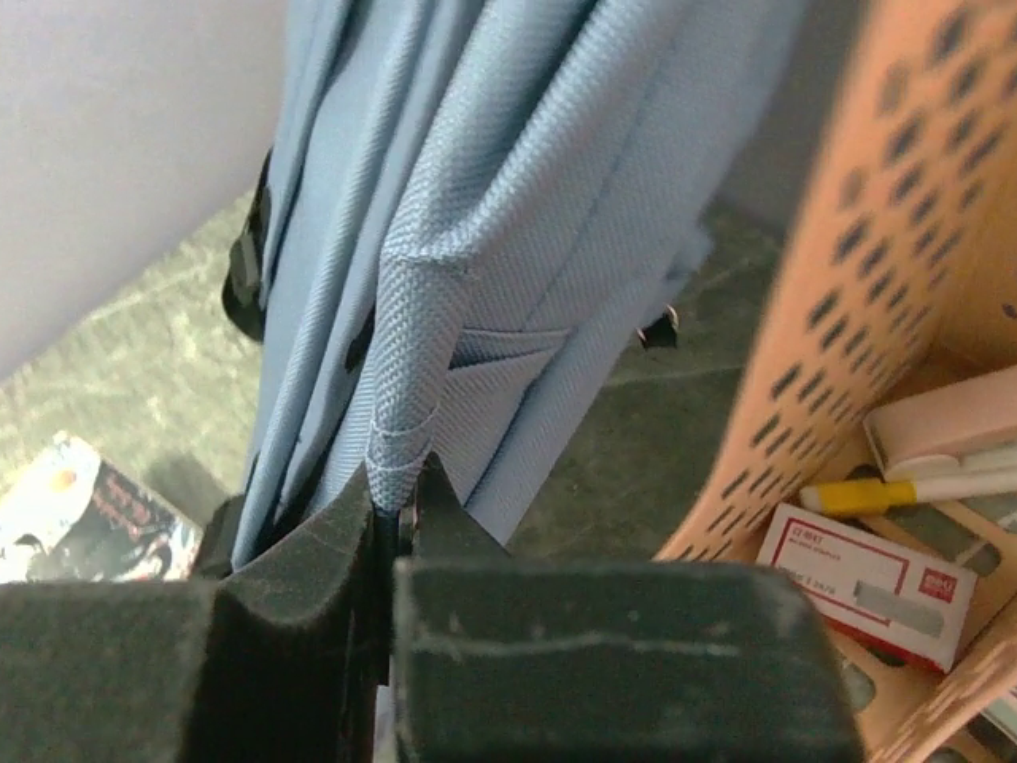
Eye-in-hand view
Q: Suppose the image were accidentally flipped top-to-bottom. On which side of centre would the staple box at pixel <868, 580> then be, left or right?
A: right
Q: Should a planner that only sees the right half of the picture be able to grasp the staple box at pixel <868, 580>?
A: yes
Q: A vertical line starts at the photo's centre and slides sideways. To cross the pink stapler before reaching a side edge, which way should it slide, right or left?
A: right
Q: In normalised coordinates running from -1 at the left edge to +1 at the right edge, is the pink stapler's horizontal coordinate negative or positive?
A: positive
